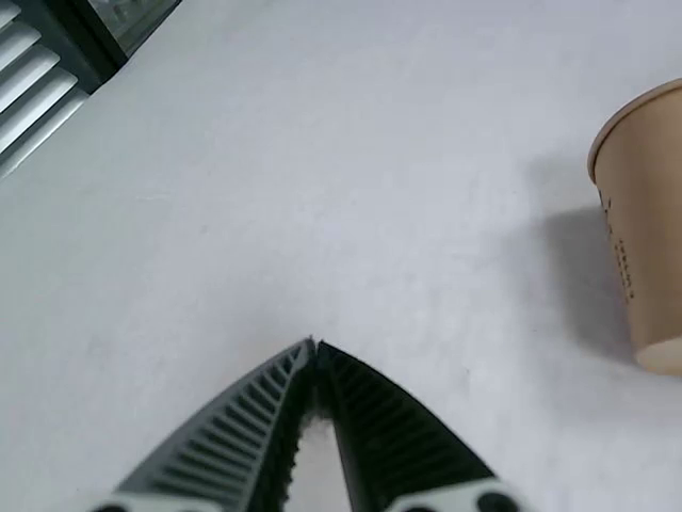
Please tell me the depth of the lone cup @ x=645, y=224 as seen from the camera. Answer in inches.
5.8 inches.
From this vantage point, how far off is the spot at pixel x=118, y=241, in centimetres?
25.3 centimetres.
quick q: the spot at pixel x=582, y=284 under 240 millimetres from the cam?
Yes.
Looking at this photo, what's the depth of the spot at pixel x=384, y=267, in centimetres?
20.8 centimetres.
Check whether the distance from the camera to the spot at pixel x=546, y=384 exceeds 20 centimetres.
No.
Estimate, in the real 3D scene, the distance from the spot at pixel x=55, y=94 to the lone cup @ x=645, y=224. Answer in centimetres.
34.5 centimetres.
